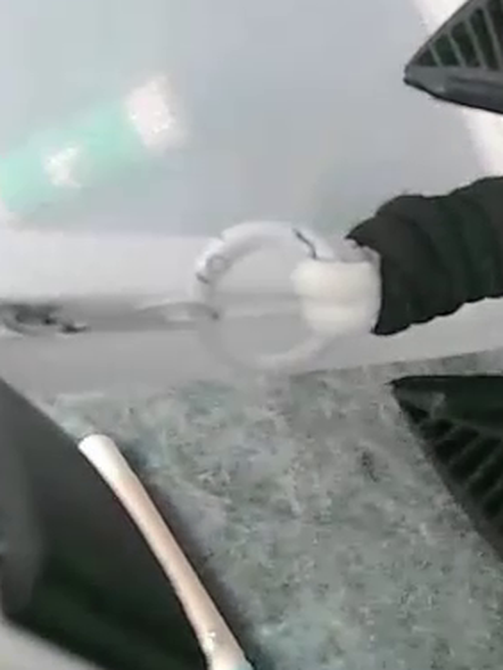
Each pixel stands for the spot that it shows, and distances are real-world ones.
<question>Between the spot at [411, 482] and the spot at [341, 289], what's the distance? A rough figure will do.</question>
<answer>95 millimeters</answer>
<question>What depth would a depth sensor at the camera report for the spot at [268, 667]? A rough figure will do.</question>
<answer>210 millimeters</answer>
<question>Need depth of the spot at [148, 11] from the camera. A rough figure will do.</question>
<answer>255 millimeters</answer>
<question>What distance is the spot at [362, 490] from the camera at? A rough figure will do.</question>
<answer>208 millimeters</answer>
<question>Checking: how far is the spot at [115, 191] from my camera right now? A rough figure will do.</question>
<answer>239 millimeters</answer>
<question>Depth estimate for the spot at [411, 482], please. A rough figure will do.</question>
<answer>204 millimeters</answer>
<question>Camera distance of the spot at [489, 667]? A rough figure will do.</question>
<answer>191 millimeters</answer>
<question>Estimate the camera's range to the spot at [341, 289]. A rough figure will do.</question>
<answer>124 millimeters</answer>
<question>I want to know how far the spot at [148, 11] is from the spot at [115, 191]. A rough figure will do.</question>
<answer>63 millimeters</answer>
